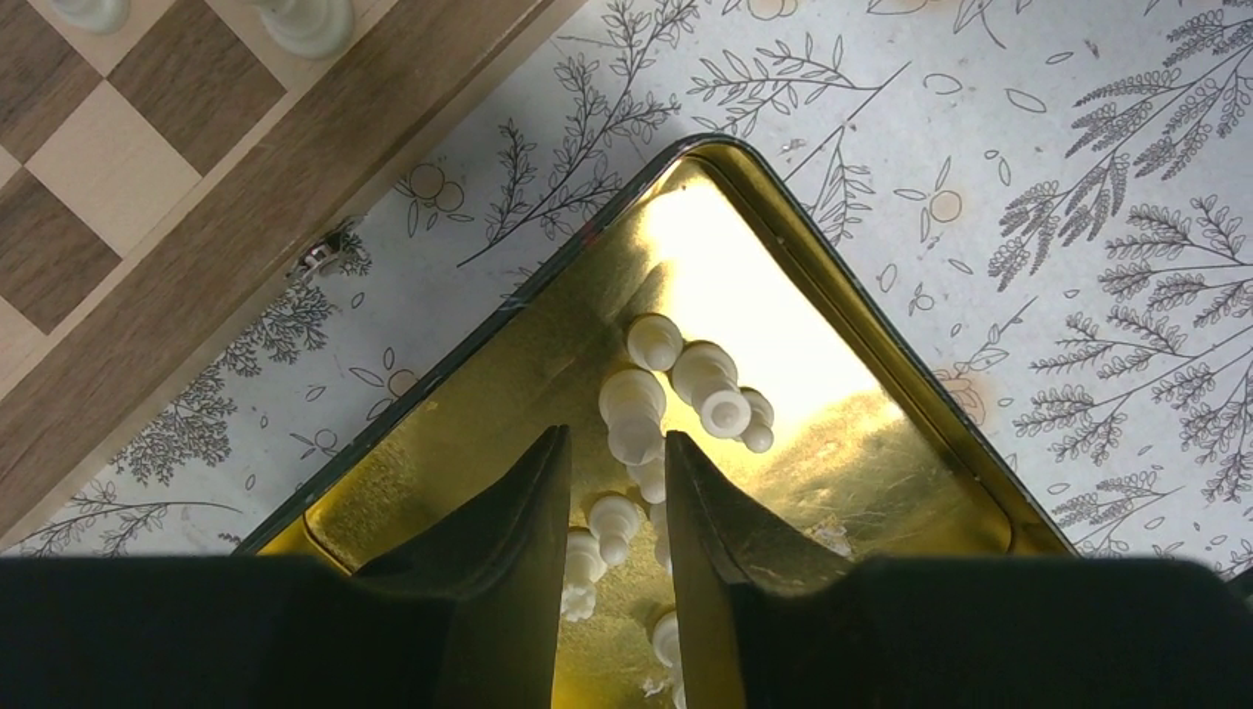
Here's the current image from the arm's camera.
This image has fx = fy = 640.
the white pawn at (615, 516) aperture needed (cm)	1.5
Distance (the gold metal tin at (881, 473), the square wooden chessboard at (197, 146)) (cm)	21.1
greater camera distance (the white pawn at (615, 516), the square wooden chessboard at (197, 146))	white pawn
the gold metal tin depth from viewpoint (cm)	20.0
